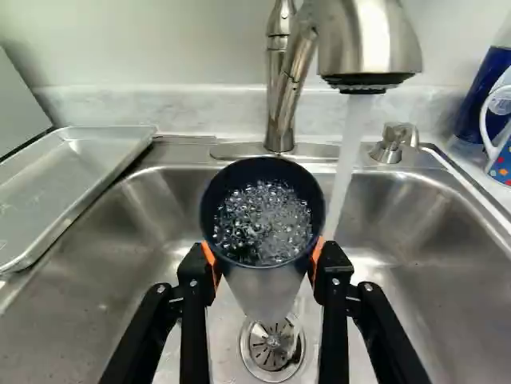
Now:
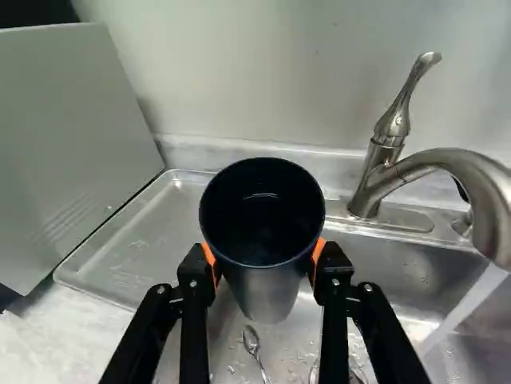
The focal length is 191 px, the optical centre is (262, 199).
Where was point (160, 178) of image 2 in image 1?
[45, 138]
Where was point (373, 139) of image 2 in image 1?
[269, 48]
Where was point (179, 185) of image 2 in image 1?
[74, 145]
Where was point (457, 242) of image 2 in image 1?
[377, 166]
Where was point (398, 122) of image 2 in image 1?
[285, 16]
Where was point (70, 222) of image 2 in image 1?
out of view
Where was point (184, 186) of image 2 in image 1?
[81, 147]
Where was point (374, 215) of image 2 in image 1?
[291, 149]
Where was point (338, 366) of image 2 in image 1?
on the gripper
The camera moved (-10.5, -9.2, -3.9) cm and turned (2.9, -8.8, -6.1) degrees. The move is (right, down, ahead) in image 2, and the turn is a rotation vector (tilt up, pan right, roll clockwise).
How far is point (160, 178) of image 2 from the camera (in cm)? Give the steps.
Same point in image 1: (45, 138)
Lens distortion: too large to triangulate
Depth ≈ 47.5 cm
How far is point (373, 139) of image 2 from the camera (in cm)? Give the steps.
Same point in image 1: (269, 48)
Lens distortion: small
Without the rotation = (269, 48) rotated by (-2.9, 8.8, 6.1) degrees = (313, 63)
Shift in y = 63 − 139 = -76 px
Pixels from centre = 63 − 199 = -136 px
Depth = (focal length × move down − pixels from centre × move ahead) ÷ shift = (191 × (-9.2) − (-136) × (-3.9)) ÷ (-76) = (-1757.2 − 530.4) ÷ (-76) = -2287.6 ÷ (-76) = 30.1 cm
